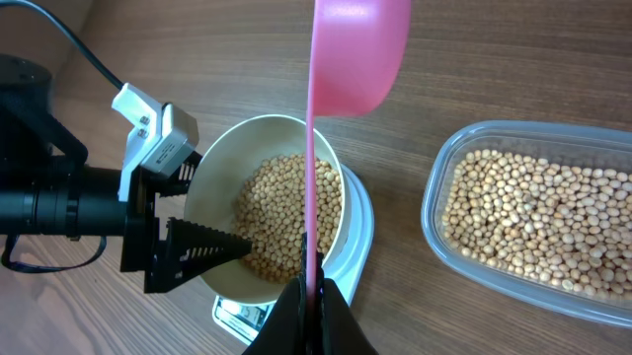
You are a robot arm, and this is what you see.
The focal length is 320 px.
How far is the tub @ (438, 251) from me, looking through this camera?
0.231 metres, roughly.

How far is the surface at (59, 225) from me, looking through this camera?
0.235 metres, roughly.

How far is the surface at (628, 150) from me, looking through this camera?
0.204 metres, roughly.

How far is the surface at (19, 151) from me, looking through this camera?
0.213 metres, roughly.

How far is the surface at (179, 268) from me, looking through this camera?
0.255 metres, roughly.

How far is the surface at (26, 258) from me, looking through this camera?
0.618 metres, roughly.

